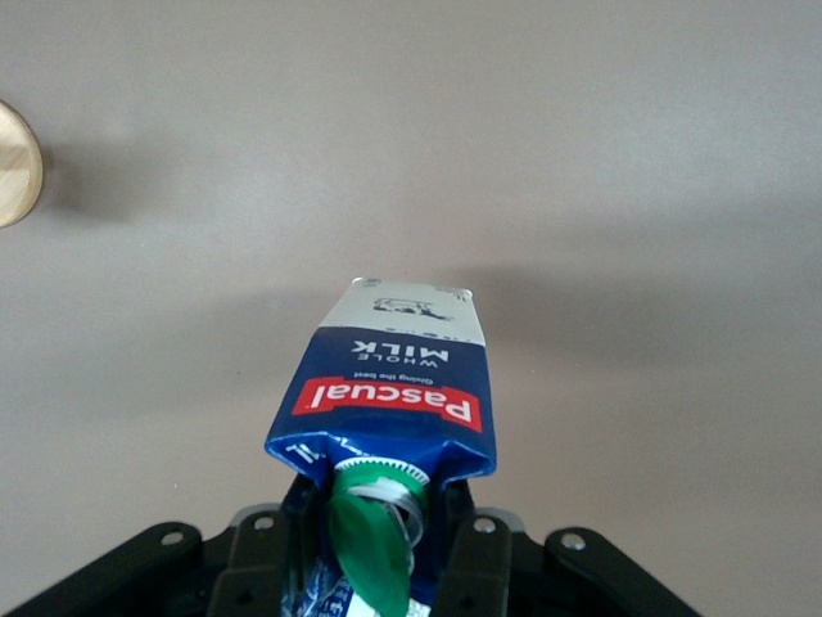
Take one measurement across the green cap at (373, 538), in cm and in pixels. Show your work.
Actual size ≈ 2.2 cm
Endpoints: (328, 531), (407, 544)
Apparent size = √((407 − 328)² + (544 − 531)²) = 80 px
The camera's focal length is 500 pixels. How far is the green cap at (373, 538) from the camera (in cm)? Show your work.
Distance from the camera = focal length × actual size / apparent size = 500 × 2.2 / 80 = 13.8 cm
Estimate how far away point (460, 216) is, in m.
0.49
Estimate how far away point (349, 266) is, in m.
0.50
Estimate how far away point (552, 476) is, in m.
0.54
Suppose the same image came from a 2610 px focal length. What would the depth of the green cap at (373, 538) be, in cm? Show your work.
Distance from the camera = focal length × actual size / apparent size = 2610 × 2.2 / 80 = 71.8 cm
